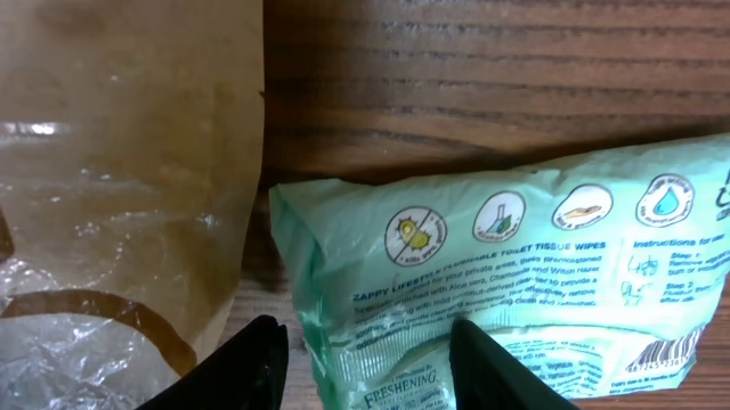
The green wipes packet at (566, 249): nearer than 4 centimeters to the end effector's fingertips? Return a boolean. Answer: False
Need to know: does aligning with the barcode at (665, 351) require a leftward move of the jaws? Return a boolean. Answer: False
